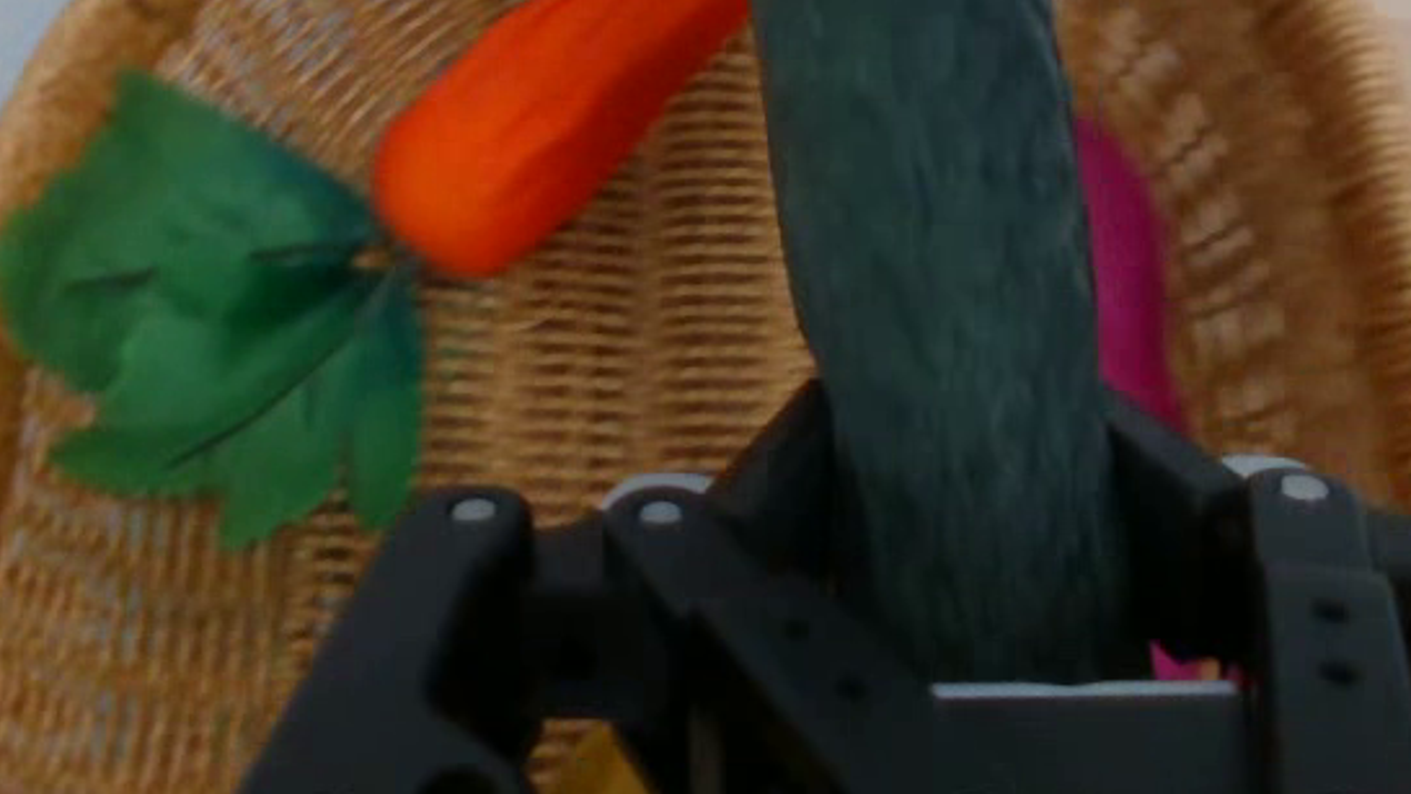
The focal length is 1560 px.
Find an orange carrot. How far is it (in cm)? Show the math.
Pixel: (582, 73)
Edges: (528, 4), (648, 128)
Size in pixels = sqrt((648 - 528)**2 + (128 - 4)**2) = 173 px
Real size ~ 3.7 cm
Distance from the camera = focal length * real size / size in pixels = 1560 * 3.7 / 173 = 33.4 cm
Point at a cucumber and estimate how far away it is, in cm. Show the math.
Pixel: (892, 112)
Edges: (773, 180), (1072, 133)
Size in pixels = sqrt((1072 - 773)**2 + (180 - 133)**2) = 303 px
Real size ~ 3.2 cm
Distance from the camera = focal length * real size / size in pixels = 1560 * 3.2 / 303 = 16.5 cm
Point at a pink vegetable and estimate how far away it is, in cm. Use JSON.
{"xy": [1128, 283], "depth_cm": 29.8}
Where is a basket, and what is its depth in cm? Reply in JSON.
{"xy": [120, 34], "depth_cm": 32.8}
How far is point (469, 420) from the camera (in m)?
0.34
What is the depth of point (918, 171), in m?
0.16
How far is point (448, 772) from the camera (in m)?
0.11
